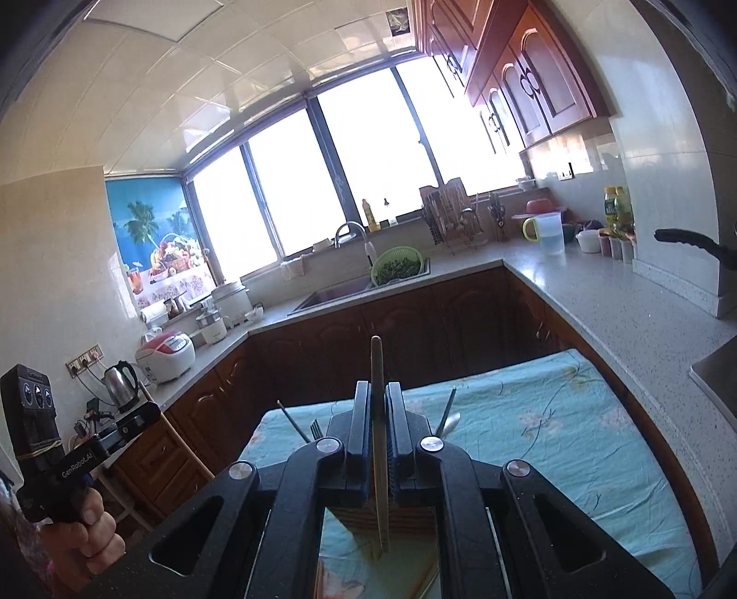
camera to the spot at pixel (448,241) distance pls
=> 1.54 m
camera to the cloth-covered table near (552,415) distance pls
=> 0.38 m
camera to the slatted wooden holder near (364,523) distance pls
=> 0.29 m
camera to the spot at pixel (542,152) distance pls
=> 1.29 m
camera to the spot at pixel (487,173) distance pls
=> 1.63 m
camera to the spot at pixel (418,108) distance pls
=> 1.56 m
